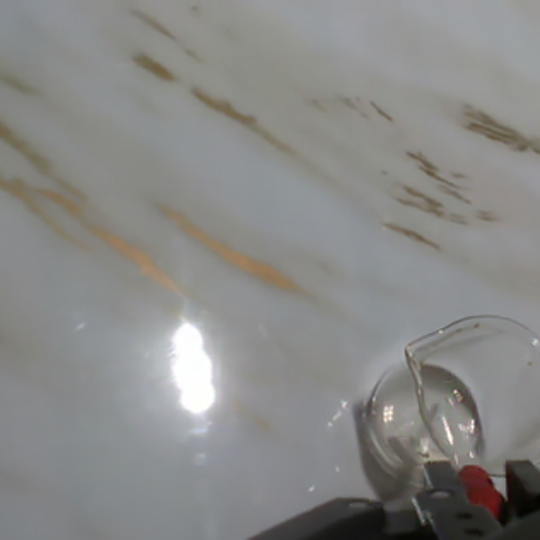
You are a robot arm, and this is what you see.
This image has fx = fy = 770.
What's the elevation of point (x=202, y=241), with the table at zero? 0.0cm.
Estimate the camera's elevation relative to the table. 32.3cm.
